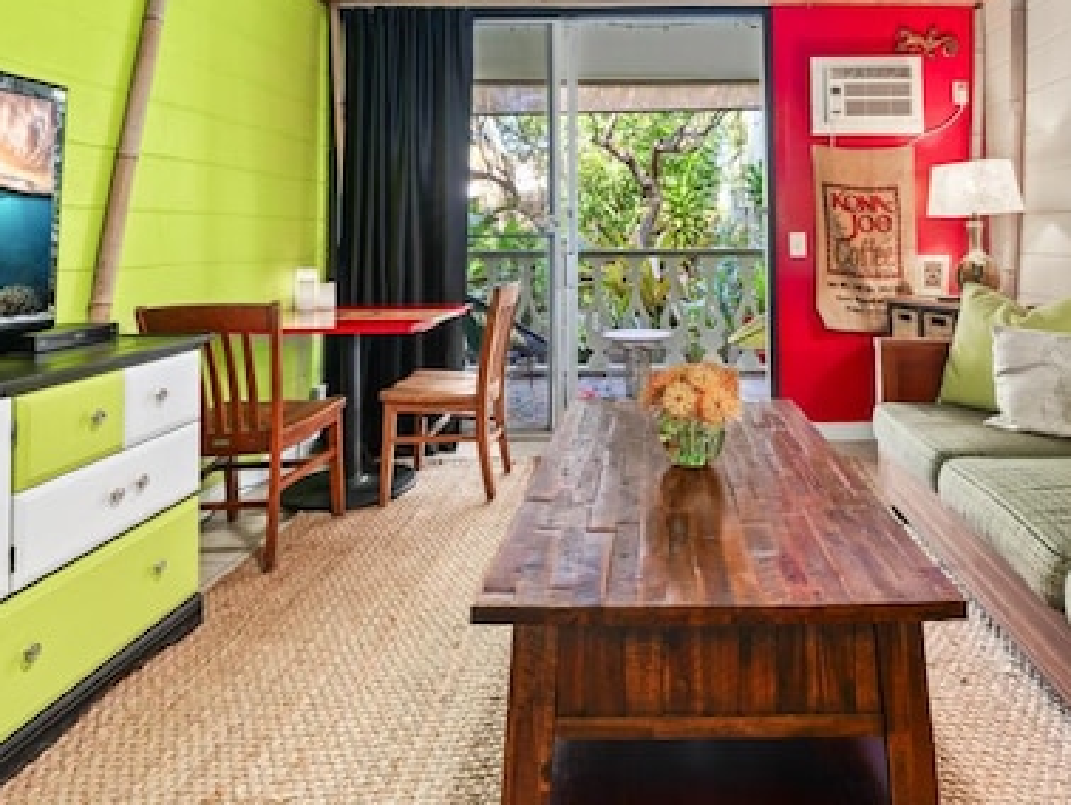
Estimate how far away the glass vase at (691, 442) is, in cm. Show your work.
Edges: (657, 433), (727, 433)
Real size ≈ 16.8 cm
Size in pixels = 727 - 657 = 70 px
Focal length ≈ 800 px
Distance from the camera = focal length × real size / size in pixels = 800 × 16.8 / 70 = 192.0 cm
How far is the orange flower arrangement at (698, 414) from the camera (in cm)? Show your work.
Edges: (694, 360), (694, 469)
Real size ≈ 25.6 cm
Size in pixels = 469 - 360 = 109 px
Distance from the camera = focal length × real size / size in pixels = 800 × 25.6 / 109 = 187.9 cm
